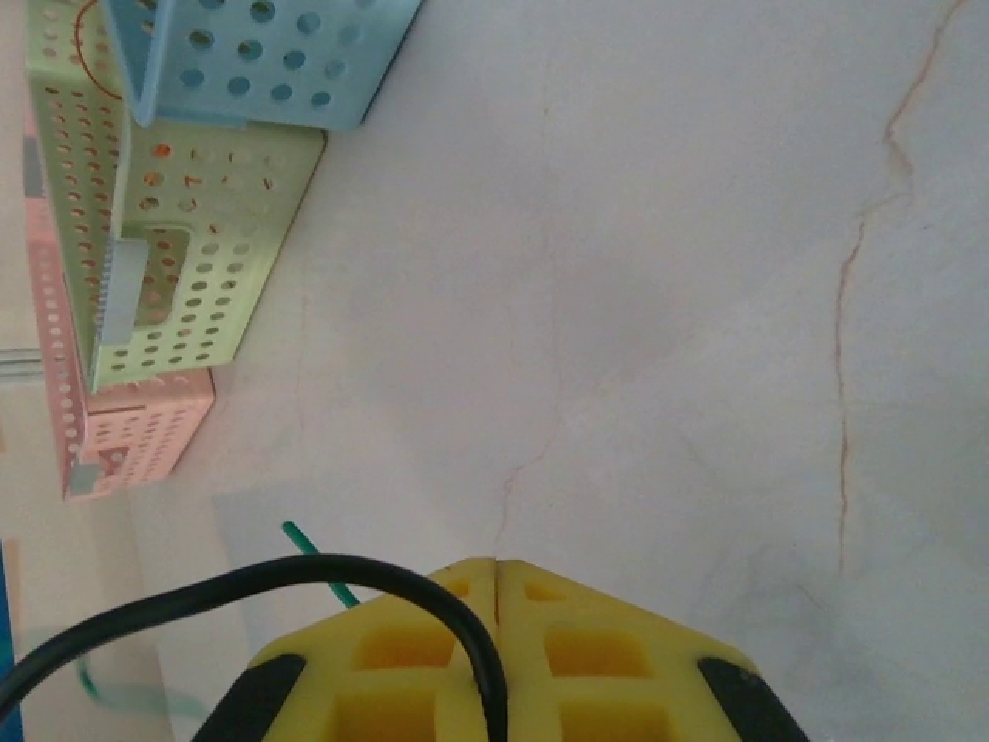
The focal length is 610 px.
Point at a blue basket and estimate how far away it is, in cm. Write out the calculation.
Position in the image: (224, 62)
Edge pixels: (119, 64), (388, 64)
Apparent size = 388 - 119 = 269 px
Real size ≈ 9.3 cm
Depth = focal length · real size / apparent size = 610 · 9.3 / 269 = 21.1 cm
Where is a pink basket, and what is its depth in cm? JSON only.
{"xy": [121, 436], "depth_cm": 42.0}
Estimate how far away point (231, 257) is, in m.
0.307
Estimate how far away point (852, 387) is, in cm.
11.9
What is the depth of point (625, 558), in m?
0.166
